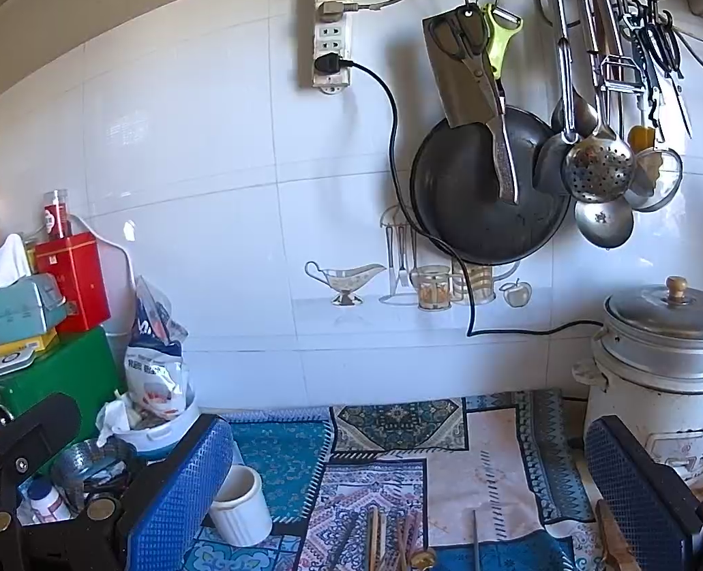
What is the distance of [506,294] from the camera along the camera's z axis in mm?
664

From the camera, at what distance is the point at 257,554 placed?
0.492 m

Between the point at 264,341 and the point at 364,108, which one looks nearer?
the point at 364,108

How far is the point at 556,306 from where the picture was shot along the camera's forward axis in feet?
2.142

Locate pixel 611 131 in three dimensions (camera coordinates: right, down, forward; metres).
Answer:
(0.345, -0.217, 0.466)

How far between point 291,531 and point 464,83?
0.679 metres

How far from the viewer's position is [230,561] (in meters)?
0.478

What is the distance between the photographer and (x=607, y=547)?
1.262 ft

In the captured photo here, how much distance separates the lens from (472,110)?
0.519 meters

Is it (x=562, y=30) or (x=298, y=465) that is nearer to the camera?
(x=562, y=30)

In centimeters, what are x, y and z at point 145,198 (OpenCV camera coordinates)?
(-39.8, -16.7, 72.8)

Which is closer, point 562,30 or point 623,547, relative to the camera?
point 623,547

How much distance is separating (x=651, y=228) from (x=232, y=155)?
0.733 metres

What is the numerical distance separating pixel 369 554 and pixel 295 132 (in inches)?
25.17

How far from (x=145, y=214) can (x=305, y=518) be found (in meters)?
0.606

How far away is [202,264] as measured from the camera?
0.743 metres

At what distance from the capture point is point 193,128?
2.225 feet

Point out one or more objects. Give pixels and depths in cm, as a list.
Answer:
- white rice cooker (667, 377): 41.3 cm
- pan (486, 192): 55.2 cm
